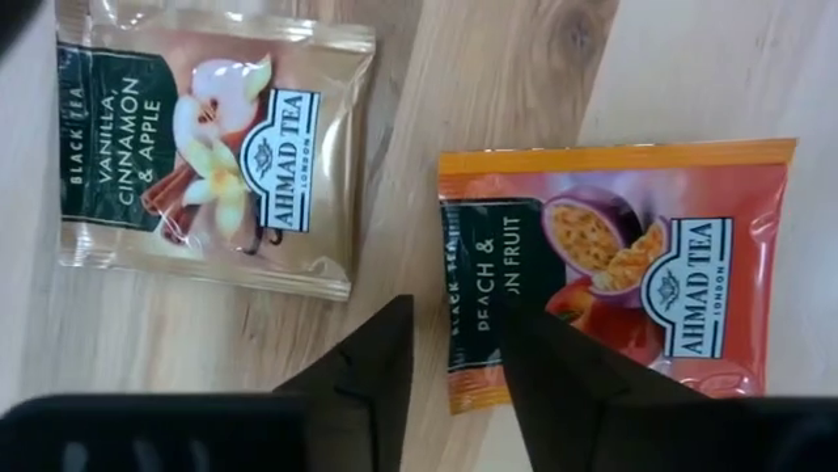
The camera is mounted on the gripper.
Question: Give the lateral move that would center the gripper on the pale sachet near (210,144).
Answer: About 5.9 centimetres to the left, I think.

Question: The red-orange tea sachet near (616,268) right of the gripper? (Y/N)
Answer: Y

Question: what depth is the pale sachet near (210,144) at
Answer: 9.8 centimetres from the camera.

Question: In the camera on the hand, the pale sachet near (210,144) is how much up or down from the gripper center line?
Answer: 4.3 centimetres up in the wrist view.

